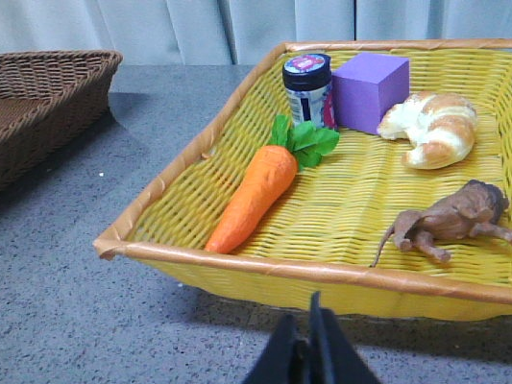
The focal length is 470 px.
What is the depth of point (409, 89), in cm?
50.3
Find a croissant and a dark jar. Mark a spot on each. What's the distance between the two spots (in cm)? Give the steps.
Croissant: pixel (431, 130), depth: about 42.7 cm
Dark jar: pixel (308, 86), depth: about 45.1 cm
Difference in the image plane: about 11.9 cm
Depth difference = 45.1 - 42.7 = 2.4 cm
Distance = sqrt(difference in the image plane^2 + depth difference^2) = sqrt(11.9^2 + 2.4^2) = 12.1 cm
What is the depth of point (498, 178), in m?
0.42
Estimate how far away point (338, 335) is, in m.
0.10
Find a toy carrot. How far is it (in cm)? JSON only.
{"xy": [256, 192], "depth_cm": 38.0}
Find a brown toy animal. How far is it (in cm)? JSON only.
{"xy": [454, 219], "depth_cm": 33.4}
